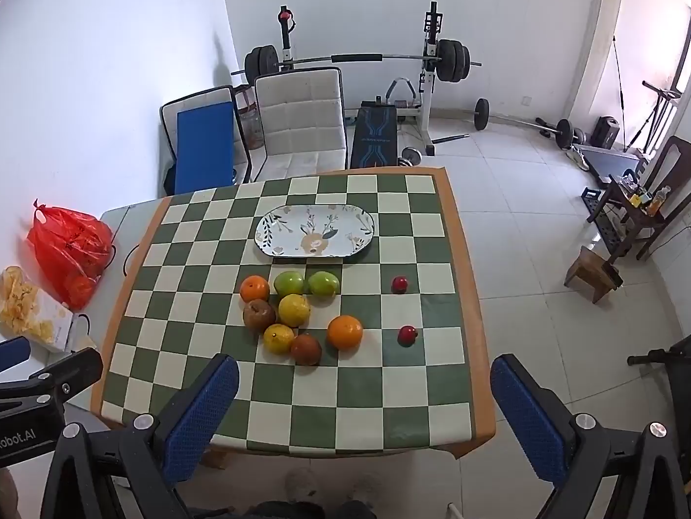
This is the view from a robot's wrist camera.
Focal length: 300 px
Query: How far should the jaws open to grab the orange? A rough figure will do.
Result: 6cm
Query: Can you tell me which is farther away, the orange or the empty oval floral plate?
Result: the empty oval floral plate
